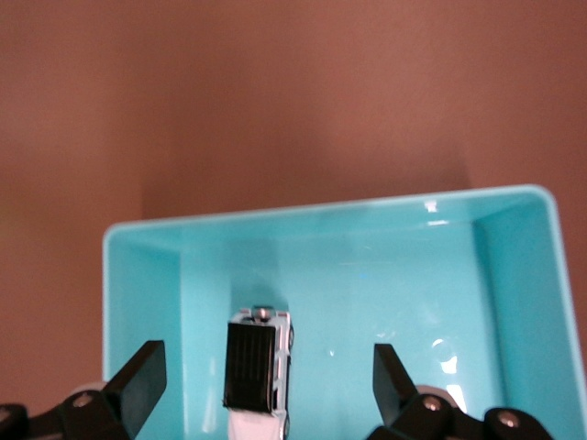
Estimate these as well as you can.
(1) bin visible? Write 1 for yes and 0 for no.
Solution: 1
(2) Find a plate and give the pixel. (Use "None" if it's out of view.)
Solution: None
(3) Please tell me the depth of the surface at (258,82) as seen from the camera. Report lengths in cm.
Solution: The surface at (258,82) sits about 34.7 centimeters away.
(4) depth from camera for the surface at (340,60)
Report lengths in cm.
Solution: It's 33.3 centimeters away.
